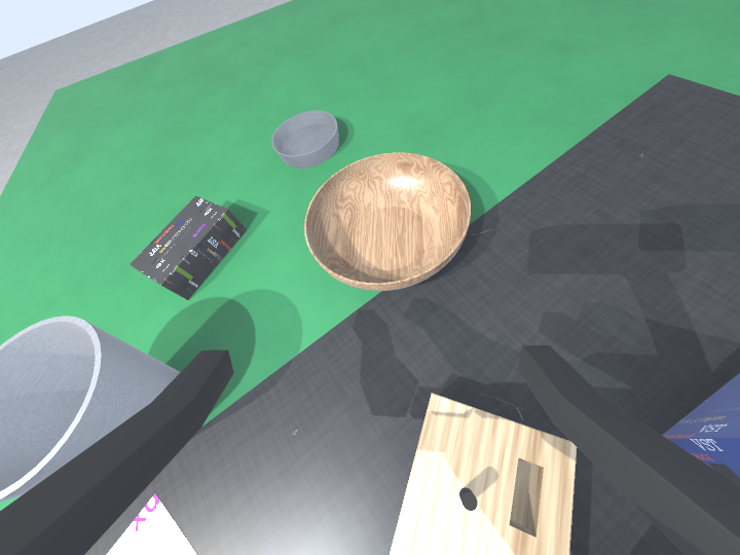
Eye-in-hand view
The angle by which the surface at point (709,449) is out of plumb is 0°.
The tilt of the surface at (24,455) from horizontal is 81°.
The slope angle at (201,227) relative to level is 1°.
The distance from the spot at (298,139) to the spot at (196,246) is 16 cm.
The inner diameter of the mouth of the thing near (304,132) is 6 cm.
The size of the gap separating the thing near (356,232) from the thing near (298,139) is 6 cm.
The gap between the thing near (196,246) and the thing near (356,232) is 8 cm.
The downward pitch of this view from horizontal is 59°.
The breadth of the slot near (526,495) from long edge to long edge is 1 cm.
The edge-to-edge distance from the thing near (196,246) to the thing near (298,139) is 8 cm.
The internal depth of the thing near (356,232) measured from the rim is 3 cm.
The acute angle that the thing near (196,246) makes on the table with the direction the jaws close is 59°.
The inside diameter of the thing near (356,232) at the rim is 11 cm.
